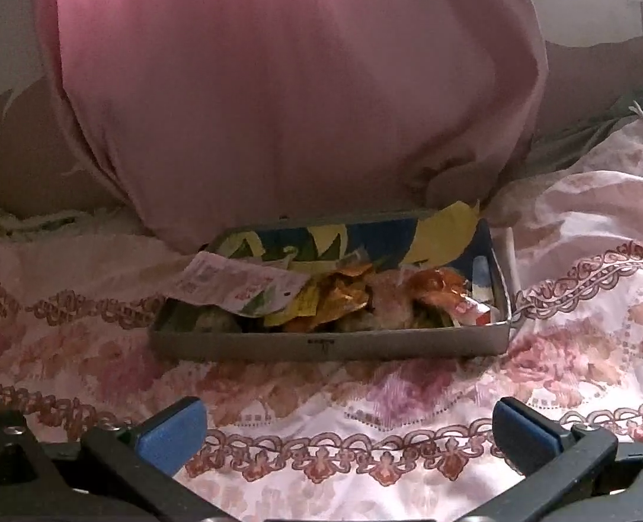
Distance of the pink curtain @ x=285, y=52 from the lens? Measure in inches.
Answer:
~26.6in
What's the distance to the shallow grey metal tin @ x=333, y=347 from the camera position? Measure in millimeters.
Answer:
~394mm
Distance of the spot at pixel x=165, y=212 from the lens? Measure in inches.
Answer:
~28.8in
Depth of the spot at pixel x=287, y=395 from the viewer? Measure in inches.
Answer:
~14.8in
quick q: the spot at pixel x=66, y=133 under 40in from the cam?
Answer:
yes
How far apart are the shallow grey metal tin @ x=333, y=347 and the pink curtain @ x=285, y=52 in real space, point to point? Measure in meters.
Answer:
~0.513m
